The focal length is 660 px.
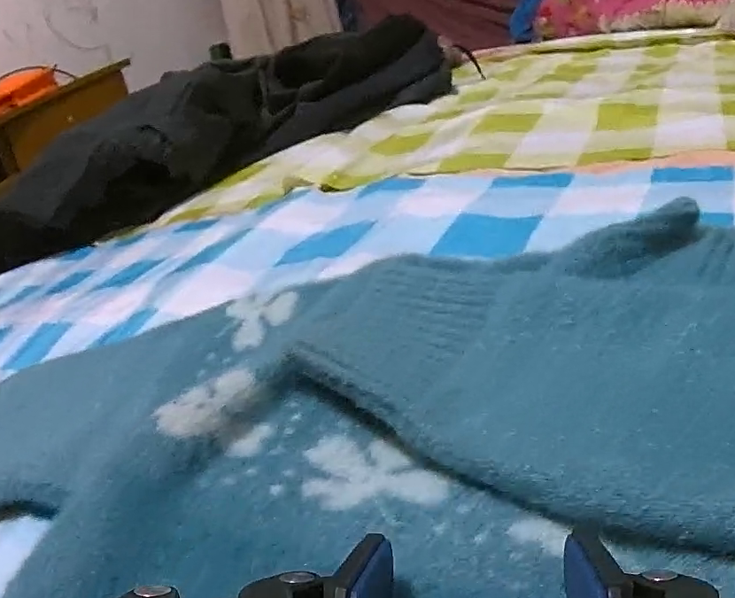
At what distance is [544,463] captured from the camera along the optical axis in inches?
6.97

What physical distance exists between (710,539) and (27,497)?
25.6cm

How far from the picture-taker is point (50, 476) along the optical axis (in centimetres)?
24.4

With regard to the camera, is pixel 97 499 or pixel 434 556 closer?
pixel 434 556

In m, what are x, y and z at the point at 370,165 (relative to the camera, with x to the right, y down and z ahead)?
(0.001, -0.121, 0.594)

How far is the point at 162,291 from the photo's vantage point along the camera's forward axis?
0.446 meters

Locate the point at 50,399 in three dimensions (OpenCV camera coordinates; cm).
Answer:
(-16.9, 4.7, 31.9)

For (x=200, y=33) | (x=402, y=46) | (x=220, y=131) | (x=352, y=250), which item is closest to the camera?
(x=352, y=250)

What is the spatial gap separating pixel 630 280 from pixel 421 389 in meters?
0.102

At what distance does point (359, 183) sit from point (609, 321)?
34.7cm

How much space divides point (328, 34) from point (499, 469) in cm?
80.1

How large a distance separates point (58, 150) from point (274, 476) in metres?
0.682

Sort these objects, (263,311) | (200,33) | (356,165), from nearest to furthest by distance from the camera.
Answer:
(263,311) → (356,165) → (200,33)

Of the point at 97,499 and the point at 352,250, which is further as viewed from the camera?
the point at 352,250

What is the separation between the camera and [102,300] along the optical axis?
498 millimetres

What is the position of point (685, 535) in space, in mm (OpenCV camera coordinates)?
(75, 56, 138)

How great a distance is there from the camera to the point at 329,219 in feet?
1.571

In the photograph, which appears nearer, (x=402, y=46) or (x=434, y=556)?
(x=434, y=556)

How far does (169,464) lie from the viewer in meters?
0.212

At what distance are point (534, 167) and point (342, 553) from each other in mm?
362

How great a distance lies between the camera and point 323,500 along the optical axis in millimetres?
199

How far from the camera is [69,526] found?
7.66 inches

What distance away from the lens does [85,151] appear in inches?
28.34
